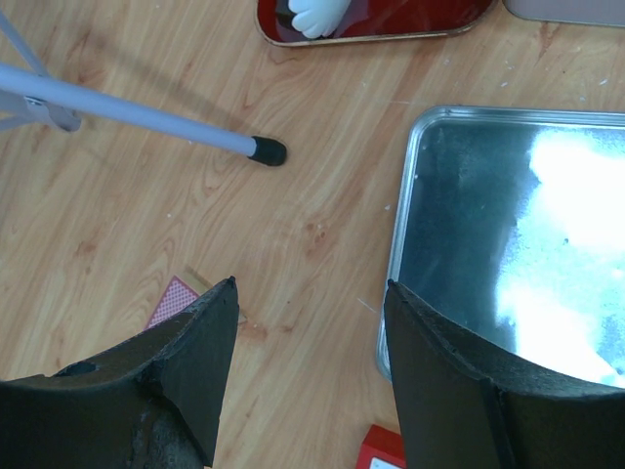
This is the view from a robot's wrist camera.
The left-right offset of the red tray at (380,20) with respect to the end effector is 4.6 centimeters to the right.
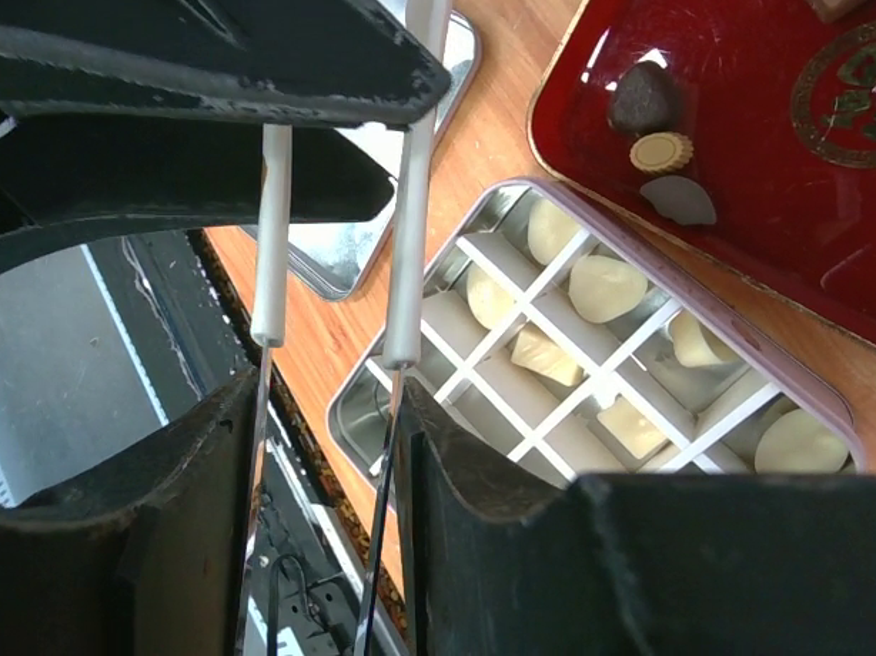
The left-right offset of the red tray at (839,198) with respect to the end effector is 20.4 centimeters to the right.
